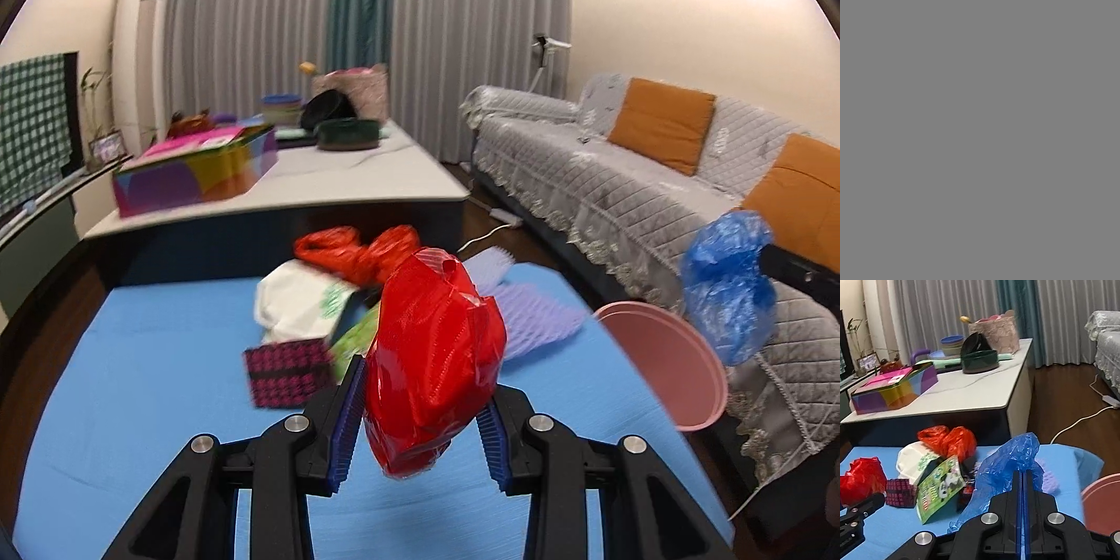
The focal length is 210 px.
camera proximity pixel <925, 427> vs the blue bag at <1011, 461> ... the blue bag at <1011, 461>
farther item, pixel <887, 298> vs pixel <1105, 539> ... pixel <887, 298>
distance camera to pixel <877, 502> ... 204 millimetres
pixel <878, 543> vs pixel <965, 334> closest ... pixel <878, 543>
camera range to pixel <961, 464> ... 400 millimetres
